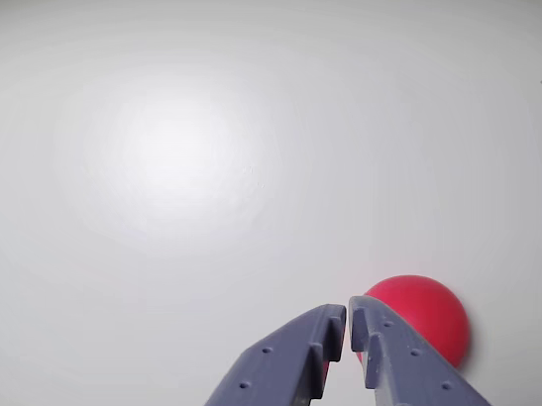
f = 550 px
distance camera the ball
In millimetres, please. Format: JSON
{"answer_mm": 247}
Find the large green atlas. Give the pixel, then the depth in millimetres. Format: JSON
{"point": null, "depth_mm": null}
